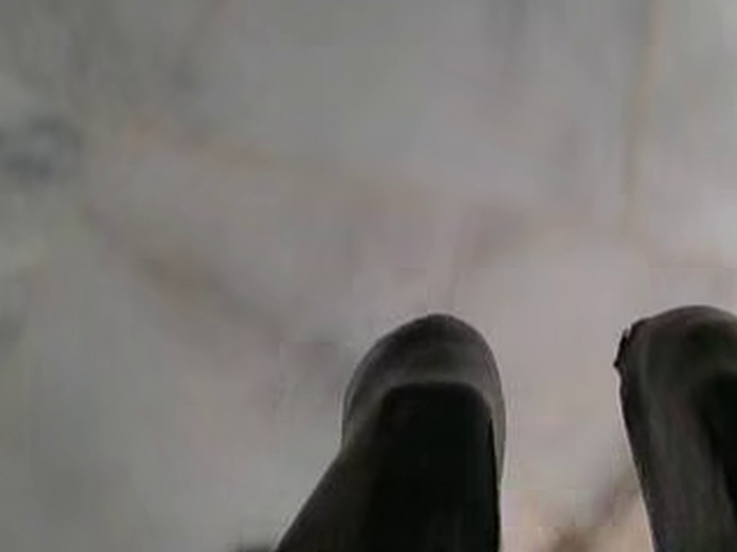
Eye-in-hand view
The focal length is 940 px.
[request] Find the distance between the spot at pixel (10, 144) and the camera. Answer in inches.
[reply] 29.5
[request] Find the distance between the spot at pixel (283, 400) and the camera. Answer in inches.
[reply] 26.5
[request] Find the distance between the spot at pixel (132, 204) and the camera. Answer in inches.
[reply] 28.3
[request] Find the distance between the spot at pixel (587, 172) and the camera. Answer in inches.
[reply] 26.9
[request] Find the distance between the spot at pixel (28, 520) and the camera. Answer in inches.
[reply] 26.7
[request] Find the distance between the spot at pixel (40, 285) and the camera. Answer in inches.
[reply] 28.1
